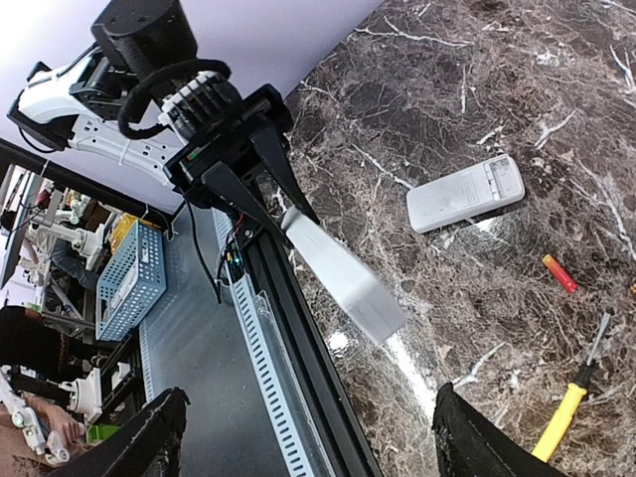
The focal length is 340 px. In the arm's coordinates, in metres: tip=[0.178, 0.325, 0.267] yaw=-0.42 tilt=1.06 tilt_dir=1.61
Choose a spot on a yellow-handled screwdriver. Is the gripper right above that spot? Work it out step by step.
Yellow-handled screwdriver: at (577, 390)
Going straight down, the gripper lands at: (482, 386)
Gap right in the image ≈ 0.090 m
Gap up in the image ≈ -0.019 m
Image right, in the arm's axes = (cos(yaw), sin(yaw)) = (cos(-0.42), sin(-0.42)) = (0.913, -0.408)
Image up, in the arm's axes = (-sin(yaw), cos(yaw)) = (0.408, 0.913)
Move = gap right * image right + gap up * image up = 0.090 * (0.913, -0.408) + (-0.019) * (0.408, 0.913) = (0.074, -0.054) m
New position = tip + move = (0.178, 0.325) + (0.074, -0.054) = (0.252, 0.271) m
Distance to move = sqrt(0.074^2 + (-0.054)^2) = 0.092 m
Lined up (within 0.02 m)? 0.092 >= 0.02, so no
